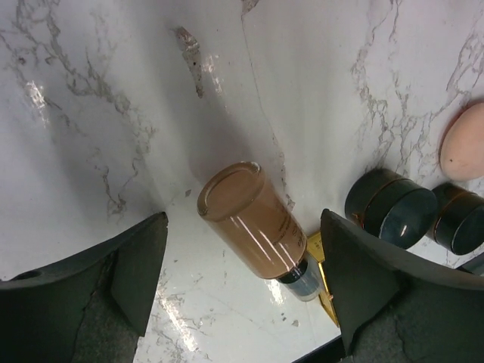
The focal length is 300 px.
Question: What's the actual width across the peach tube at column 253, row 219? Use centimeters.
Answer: Around 3.3 centimeters across.

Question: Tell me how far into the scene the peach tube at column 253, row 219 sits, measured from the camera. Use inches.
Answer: Around 5.1 inches.

